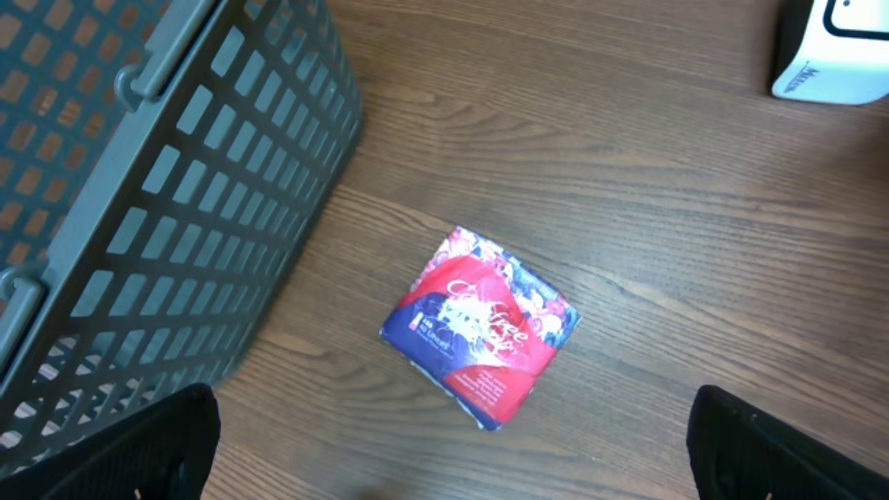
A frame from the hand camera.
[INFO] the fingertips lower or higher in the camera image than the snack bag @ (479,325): Lower.
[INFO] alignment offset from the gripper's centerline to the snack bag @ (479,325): Right 28 mm, then down 145 mm.
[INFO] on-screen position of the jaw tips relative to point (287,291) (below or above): Below.
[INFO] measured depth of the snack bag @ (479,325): 369 mm.
